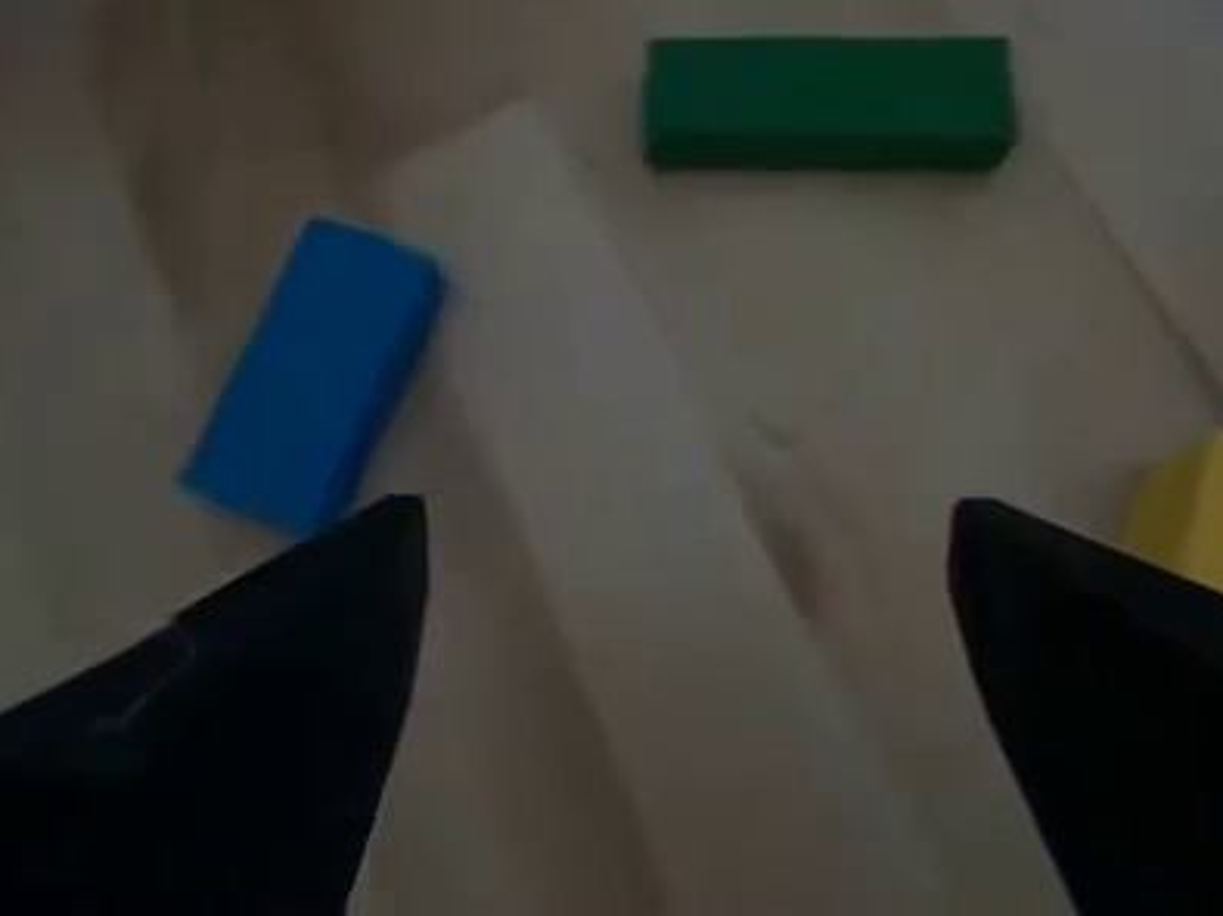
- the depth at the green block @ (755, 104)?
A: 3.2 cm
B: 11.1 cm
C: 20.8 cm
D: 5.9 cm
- C: 20.8 cm
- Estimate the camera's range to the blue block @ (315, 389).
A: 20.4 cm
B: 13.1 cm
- A: 20.4 cm
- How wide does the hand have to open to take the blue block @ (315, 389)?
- 3.2 cm
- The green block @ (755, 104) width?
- 2.6 cm
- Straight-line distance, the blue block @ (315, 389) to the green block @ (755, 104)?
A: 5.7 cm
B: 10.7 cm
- B: 10.7 cm
